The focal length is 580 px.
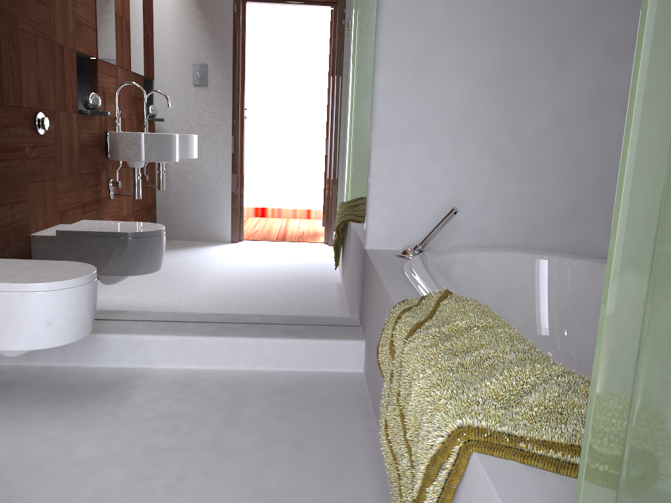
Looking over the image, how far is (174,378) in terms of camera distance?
2.11 metres

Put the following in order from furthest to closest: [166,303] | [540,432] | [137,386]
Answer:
[166,303]
[137,386]
[540,432]

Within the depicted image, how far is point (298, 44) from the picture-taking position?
7.09ft

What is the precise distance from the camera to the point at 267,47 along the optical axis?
2.16 metres

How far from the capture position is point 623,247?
52cm

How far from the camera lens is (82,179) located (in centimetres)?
222

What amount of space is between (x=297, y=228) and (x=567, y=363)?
3.69 ft

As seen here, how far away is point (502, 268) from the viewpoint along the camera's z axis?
7.29ft

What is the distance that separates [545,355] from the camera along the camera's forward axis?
1036 mm

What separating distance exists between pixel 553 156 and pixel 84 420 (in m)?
1.94

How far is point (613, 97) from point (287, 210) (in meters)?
1.35

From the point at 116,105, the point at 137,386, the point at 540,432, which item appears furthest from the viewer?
the point at 116,105

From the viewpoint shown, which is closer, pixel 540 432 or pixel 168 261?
pixel 540 432

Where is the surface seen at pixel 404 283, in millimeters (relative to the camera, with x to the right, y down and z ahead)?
(214, 98, 1799)

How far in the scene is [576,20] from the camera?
7.27 feet

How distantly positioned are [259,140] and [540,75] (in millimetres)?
1112

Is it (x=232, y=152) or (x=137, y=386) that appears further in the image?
(x=232, y=152)

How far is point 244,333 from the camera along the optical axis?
2258 mm

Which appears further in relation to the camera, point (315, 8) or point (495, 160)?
point (495, 160)

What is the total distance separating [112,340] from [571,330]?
1.70 metres

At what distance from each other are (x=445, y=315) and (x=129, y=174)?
1443mm

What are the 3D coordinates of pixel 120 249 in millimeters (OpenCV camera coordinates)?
(-843, -6, 2275)

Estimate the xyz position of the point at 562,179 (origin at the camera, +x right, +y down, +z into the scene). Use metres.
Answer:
(0.91, -0.29, 2.33)
